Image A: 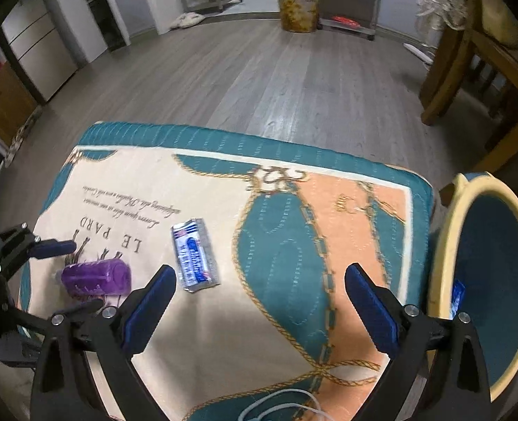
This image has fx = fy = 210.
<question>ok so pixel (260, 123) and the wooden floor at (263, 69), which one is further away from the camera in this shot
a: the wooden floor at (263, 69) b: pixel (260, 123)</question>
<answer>a: the wooden floor at (263, 69)</answer>
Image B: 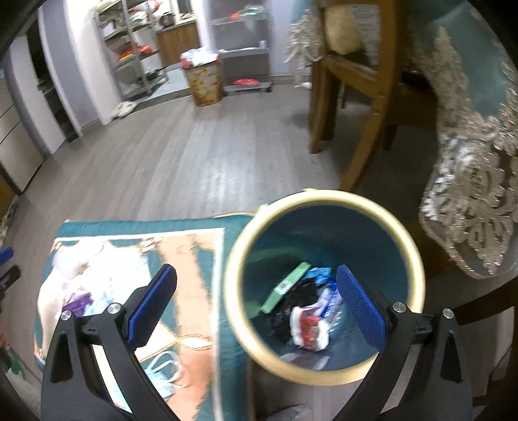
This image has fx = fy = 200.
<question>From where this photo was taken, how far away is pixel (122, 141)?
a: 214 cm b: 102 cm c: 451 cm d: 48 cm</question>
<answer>b: 102 cm</answer>
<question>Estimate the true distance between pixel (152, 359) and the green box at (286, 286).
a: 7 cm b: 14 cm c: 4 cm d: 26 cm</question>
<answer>d: 26 cm</answer>
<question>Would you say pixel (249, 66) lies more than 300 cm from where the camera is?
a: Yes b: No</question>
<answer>b: No</answer>
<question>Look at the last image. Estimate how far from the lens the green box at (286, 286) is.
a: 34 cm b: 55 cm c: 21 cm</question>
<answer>a: 34 cm</answer>
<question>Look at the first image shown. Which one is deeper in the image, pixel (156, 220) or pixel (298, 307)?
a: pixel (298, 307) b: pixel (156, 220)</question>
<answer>b: pixel (156, 220)</answer>
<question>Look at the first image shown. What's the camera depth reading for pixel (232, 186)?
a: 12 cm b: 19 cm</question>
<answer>b: 19 cm</answer>
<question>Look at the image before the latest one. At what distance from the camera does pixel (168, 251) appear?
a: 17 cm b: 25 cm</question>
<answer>a: 17 cm</answer>
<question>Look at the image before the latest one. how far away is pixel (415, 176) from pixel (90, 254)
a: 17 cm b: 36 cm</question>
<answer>b: 36 cm</answer>
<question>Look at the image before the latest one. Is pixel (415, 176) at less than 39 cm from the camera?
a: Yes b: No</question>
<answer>a: Yes</answer>
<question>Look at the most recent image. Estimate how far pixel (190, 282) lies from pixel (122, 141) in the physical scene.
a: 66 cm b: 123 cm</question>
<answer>b: 123 cm</answer>
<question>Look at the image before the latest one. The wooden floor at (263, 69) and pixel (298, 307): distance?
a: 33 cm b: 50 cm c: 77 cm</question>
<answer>c: 77 cm</answer>
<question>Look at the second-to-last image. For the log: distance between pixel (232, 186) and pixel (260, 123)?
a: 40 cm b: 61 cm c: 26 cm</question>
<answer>a: 40 cm</answer>
